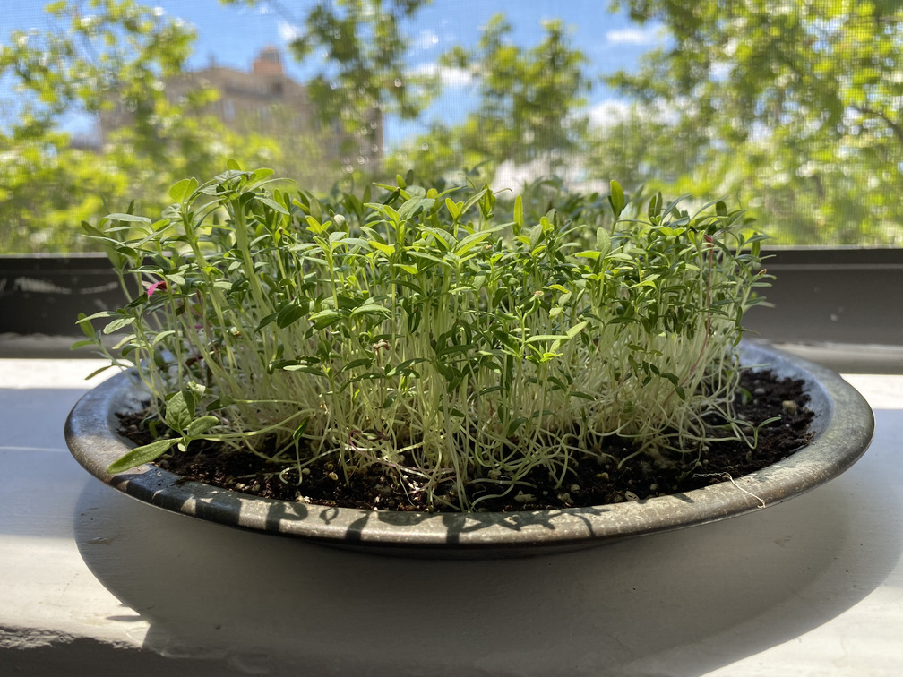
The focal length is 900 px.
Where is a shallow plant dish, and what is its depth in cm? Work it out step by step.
Location: (511, 527)
Edge pixels: (98, 477), (868, 445)
Size in pixels = √((868 − 98)² + (477 − 445)²) = 771 px
Physical size ≈ 22.0 cm
Depth = focal length × physical size ÷ size in pixels = 900 × 22.0 ÷ 771 = 25.7 cm
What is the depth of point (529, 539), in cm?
24.4
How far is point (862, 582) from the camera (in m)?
0.275
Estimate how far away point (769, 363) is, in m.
0.366
